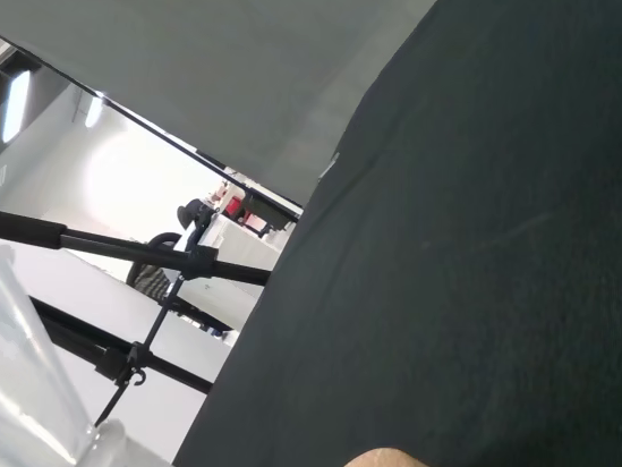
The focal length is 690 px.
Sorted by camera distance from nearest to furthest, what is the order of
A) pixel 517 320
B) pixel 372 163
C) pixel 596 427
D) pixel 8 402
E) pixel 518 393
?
pixel 8 402, pixel 596 427, pixel 518 393, pixel 517 320, pixel 372 163

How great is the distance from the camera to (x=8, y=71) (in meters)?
5.232

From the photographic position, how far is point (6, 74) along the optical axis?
522.8 cm

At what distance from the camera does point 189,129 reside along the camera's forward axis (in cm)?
221.8

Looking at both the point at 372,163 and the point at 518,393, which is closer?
the point at 518,393

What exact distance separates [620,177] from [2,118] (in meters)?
5.678

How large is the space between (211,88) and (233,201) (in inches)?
136.16

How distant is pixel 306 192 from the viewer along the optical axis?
7.372 feet

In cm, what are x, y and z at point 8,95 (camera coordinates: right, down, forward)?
(-228.7, -104.5, 527.1)

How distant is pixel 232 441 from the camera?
46.9cm

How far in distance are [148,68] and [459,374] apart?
1.990m

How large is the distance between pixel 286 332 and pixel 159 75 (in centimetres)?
171.6

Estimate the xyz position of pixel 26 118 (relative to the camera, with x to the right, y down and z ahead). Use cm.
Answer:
(-221.7, -90.0, 543.5)

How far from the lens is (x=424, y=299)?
0.974 ft

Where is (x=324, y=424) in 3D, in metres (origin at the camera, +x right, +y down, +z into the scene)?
(0.006, 0.088, 0.321)

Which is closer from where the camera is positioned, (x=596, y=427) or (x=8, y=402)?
(x=8, y=402)

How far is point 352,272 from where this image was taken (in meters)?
0.435

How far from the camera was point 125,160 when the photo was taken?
5.664m

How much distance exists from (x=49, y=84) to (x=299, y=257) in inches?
212.60

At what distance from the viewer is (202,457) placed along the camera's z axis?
528 millimetres

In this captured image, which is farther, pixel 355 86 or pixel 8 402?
pixel 355 86

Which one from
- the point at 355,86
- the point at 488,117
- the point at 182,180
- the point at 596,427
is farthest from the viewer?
the point at 182,180

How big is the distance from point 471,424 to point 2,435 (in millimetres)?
129
